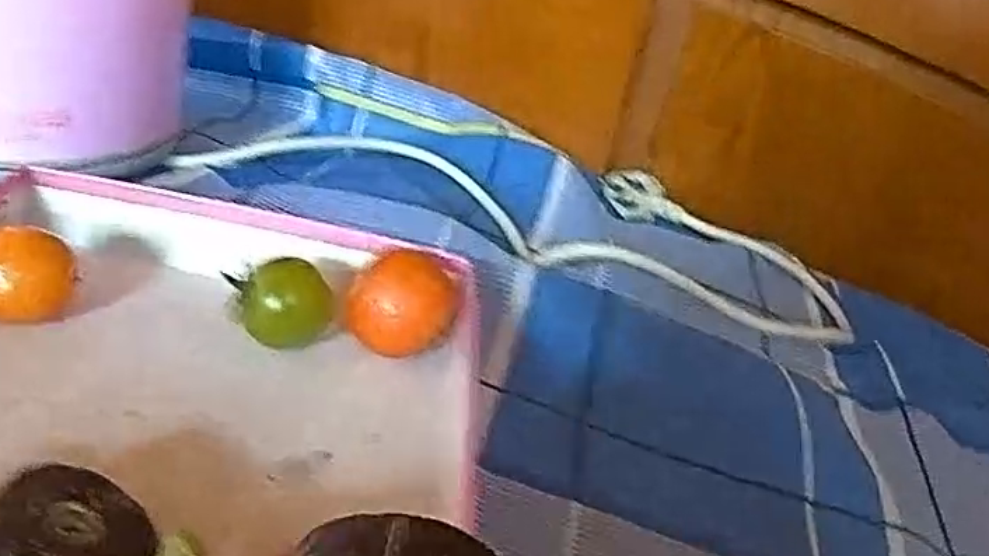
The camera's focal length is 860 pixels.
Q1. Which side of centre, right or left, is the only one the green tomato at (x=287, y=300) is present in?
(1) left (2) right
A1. (1) left

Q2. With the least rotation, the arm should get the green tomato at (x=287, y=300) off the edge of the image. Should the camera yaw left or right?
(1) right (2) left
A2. (1) right

